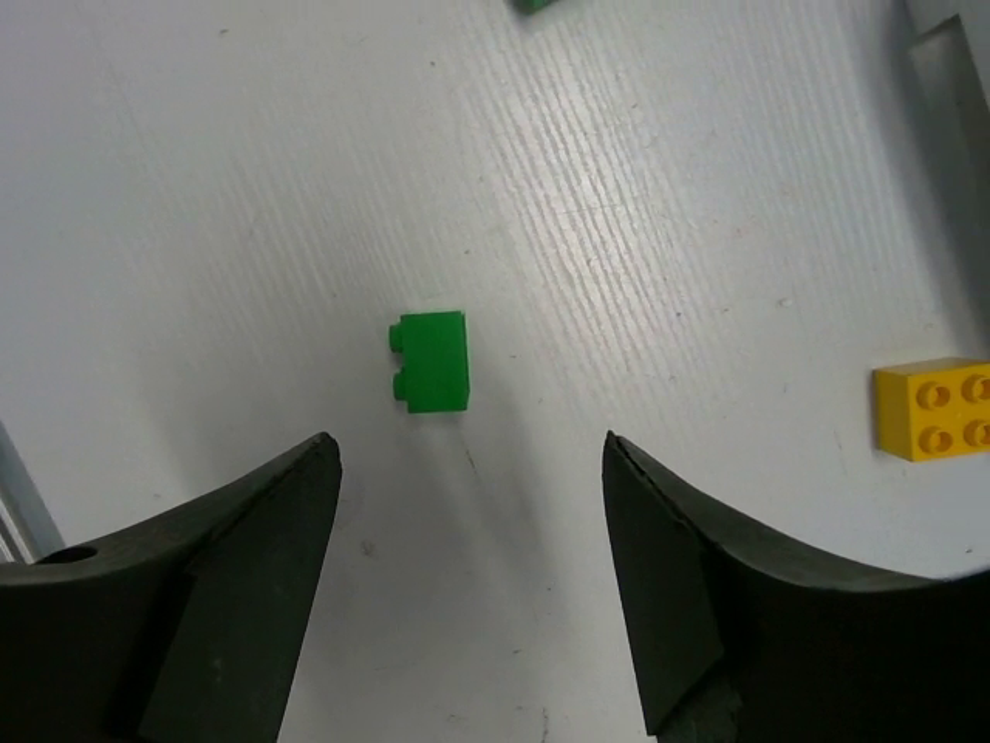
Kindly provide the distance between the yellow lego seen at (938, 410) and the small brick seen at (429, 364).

176 mm.

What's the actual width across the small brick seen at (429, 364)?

22 mm.

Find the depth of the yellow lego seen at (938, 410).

208 mm.

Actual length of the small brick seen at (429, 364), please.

31 mm.

